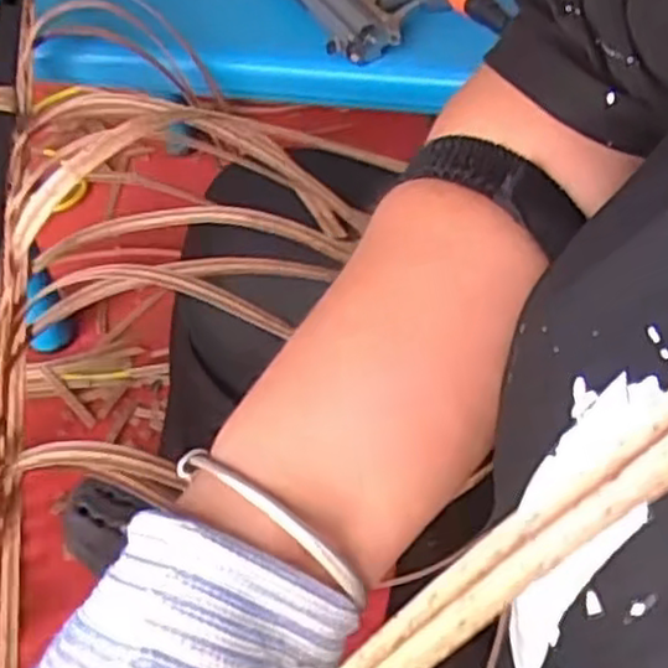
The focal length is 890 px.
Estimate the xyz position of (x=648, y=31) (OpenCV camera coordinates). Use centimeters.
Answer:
(9.8, -9.4, 26.3)

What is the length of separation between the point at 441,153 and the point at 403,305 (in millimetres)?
67

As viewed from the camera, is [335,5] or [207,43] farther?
[207,43]

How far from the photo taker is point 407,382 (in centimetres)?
26.3

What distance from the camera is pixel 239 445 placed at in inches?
10.06

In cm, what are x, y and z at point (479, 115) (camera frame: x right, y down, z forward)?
(5.2, -7.8, 30.7)

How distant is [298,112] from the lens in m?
0.671

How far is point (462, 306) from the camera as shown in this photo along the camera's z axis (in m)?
0.272

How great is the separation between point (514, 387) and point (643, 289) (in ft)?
0.168

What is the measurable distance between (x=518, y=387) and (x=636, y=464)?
0.343 ft

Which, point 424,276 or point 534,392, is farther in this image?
point 424,276

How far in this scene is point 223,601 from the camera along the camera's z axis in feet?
0.758

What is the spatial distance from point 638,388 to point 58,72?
62.8 centimetres

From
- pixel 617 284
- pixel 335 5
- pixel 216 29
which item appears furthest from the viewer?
pixel 216 29

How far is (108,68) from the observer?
2.277 ft

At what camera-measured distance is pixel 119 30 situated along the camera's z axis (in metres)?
0.608

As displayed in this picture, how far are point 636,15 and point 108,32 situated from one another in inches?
17.45

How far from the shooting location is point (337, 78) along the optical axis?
0.649 m

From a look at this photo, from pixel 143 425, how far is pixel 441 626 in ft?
3.040

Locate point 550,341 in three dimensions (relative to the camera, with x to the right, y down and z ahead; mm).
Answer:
(58, 2, 234)

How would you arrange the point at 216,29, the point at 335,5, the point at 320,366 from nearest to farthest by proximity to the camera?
the point at 320,366 → the point at 335,5 → the point at 216,29

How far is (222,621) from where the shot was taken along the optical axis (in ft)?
0.752

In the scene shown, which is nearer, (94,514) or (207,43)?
(94,514)
